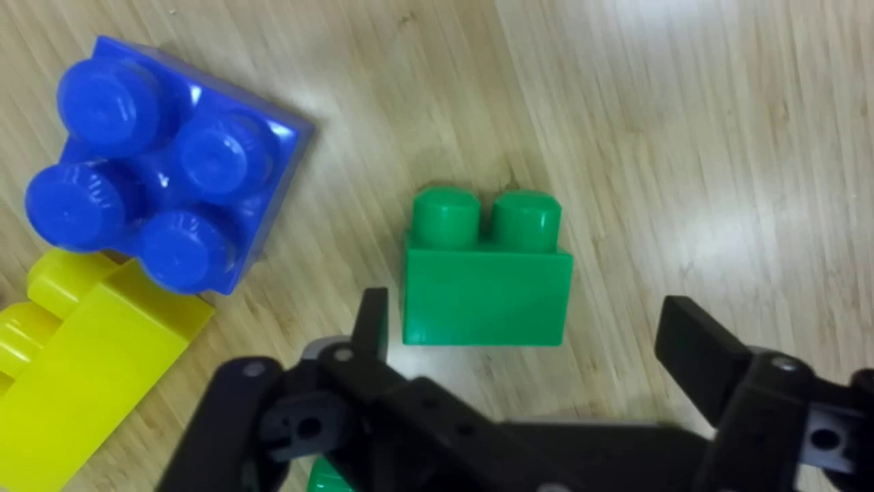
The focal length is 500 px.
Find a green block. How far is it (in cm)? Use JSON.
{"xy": [486, 294], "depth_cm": 18.5}
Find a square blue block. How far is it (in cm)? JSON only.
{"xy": [170, 165], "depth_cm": 15.2}
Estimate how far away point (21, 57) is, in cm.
17.6
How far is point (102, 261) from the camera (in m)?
0.19
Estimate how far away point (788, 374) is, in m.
0.11
